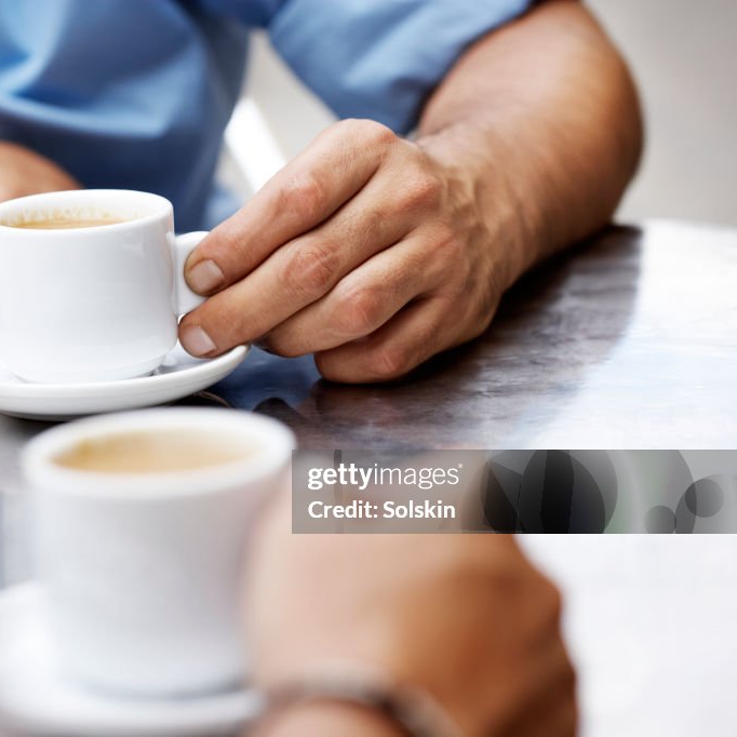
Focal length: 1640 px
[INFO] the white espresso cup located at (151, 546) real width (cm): 7
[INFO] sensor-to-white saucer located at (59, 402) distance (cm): 55
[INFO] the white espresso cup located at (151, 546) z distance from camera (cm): 40
